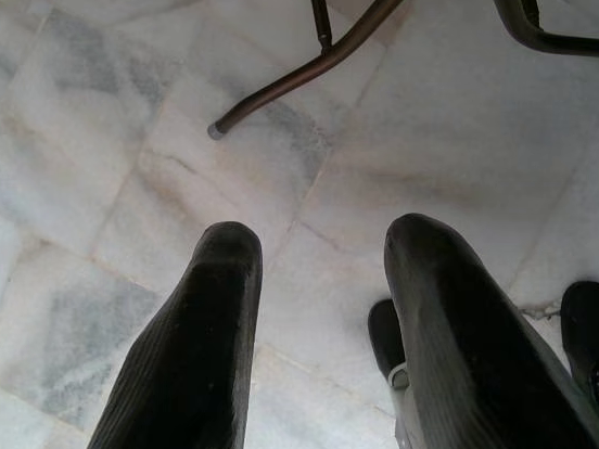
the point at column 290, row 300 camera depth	68 centimeters
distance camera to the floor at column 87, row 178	74 centimeters
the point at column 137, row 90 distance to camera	74 centimeters
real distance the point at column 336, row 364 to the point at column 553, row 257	34 centimeters
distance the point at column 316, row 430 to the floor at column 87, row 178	53 centimeters
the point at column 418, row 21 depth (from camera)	69 centimeters
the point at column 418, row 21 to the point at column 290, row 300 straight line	47 centimeters
